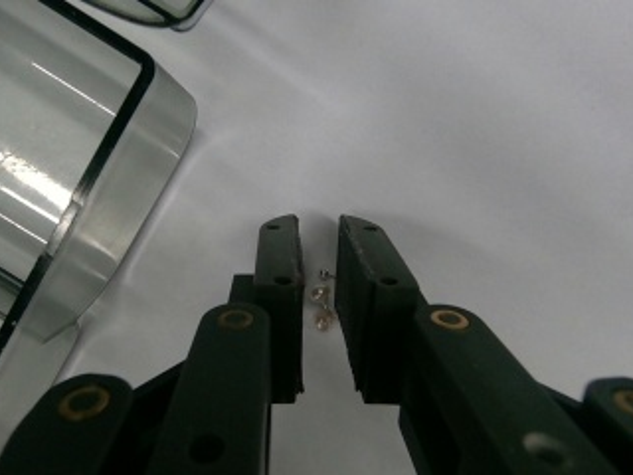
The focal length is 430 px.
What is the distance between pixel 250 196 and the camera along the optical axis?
0.362ft

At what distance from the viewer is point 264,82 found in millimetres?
107

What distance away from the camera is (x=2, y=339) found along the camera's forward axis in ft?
0.222

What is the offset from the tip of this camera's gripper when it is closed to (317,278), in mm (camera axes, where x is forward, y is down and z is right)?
(1, 4, 0)

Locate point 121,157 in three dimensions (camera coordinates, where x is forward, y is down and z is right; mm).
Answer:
(72, -14, -34)

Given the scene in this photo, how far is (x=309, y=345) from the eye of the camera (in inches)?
4.58

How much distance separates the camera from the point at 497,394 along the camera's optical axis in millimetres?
55

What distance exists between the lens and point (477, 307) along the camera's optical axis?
0.118 m

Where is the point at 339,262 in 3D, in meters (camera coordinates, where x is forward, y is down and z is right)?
(0.105, 0.006, 0.005)

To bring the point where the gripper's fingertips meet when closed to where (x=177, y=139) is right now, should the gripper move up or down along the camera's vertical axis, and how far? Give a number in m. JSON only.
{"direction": "up", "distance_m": 0.030}

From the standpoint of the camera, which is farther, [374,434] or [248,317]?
[374,434]

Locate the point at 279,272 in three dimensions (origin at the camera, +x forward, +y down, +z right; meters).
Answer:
(0.075, 0.006, -0.007)

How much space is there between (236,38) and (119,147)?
0.174ft

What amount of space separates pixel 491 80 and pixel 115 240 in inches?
3.99

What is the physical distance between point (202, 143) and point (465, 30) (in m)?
0.071

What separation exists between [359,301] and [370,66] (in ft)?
0.202

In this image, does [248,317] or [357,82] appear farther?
[357,82]

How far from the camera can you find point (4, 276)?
10.9 cm

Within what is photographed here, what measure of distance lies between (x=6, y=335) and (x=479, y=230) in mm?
107

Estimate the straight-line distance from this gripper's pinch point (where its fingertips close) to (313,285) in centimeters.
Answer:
0.7

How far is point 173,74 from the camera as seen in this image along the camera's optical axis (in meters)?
0.105

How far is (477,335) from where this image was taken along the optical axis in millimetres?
67

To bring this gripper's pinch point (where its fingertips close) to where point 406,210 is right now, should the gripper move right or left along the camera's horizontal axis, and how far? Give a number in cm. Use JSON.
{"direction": "right", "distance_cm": 2.3}
